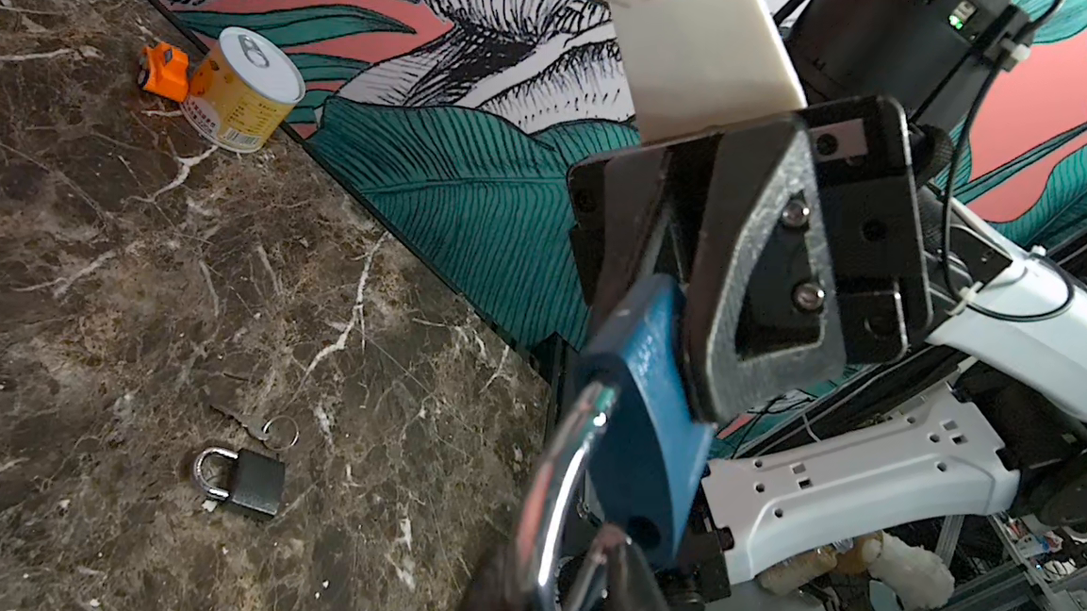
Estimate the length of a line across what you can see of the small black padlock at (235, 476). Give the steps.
Actual size ~ 5.2 cm
Edges: (193, 462), (283, 492)
Apparent size = sqrt((283 - 193)**2 + (492 - 462)**2) = 95 px
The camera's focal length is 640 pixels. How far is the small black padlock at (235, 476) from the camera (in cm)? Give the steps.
Depth = focal length * actual size / apparent size = 640 * 5.2 / 95 = 35.0 cm
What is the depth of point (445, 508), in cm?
47.4
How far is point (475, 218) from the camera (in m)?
0.72
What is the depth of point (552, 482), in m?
0.09
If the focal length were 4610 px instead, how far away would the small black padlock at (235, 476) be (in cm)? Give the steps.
Depth = focal length * actual size / apparent size = 4610 * 5.2 / 95 = 252.3 cm
